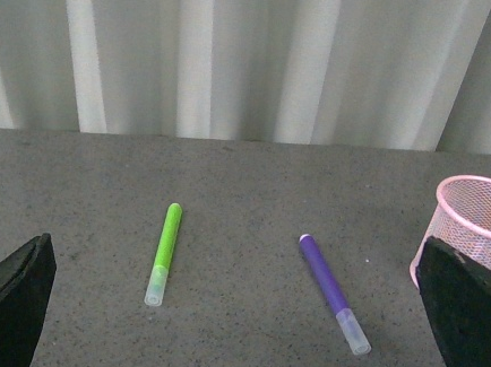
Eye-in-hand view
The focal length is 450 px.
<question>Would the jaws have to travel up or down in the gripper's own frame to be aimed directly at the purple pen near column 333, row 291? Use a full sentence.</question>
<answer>In the gripper's own frame, the vertical direction toward the purple pen near column 333, row 291 is down.</answer>
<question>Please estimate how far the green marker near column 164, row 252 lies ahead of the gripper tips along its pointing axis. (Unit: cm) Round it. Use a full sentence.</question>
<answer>The green marker near column 164, row 252 lies ahead of the gripper tips, along the gripper axis, by 26 centimetres.</answer>
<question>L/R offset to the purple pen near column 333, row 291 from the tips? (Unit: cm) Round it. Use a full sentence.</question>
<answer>Taken left-right from the claw, the purple pen near column 333, row 291 is located 12 centimetres to the right.</answer>
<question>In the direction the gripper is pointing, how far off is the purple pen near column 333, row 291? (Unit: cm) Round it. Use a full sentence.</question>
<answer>Along the tool axis, the purple pen near column 333, row 291 sits beyond the tool tip by 22 centimetres.</answer>
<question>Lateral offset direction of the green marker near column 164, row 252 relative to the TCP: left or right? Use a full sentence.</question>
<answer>To reach the green marker near column 164, row 252, the hand has to go left.</answer>
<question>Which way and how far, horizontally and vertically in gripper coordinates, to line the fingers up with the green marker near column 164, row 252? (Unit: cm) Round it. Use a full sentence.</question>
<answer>The sideways and vertical offset from the gripper's axis to the green marker near column 164, row 252 is 3 centimetres to the left and 23 centimetres down.</answer>
